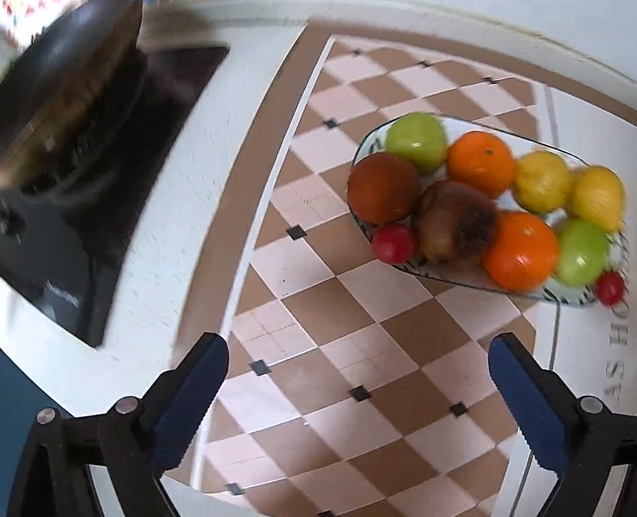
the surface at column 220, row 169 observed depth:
0.312 metres
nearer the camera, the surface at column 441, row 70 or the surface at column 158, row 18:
the surface at column 441, row 70
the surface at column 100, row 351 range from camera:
0.277 metres
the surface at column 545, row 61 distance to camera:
0.296 metres
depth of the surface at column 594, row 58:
0.257 metres
